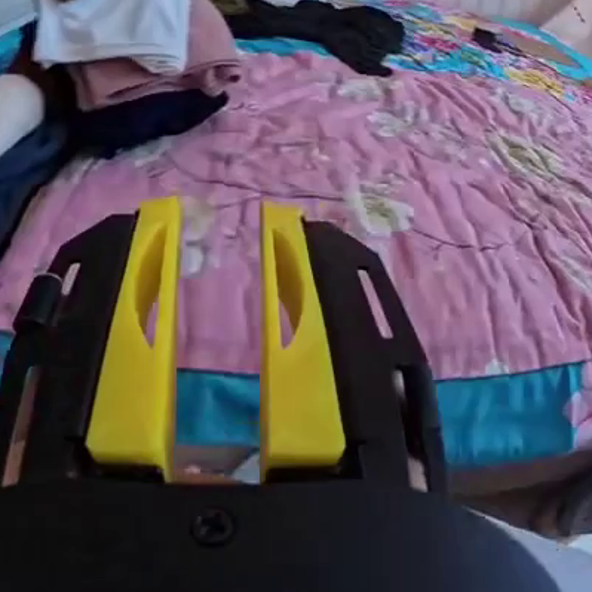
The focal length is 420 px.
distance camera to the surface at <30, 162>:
47.2 centimeters
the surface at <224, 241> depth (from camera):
48.6 centimeters
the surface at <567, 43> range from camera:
178.8 centimeters
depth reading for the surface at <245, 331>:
43.0 centimeters
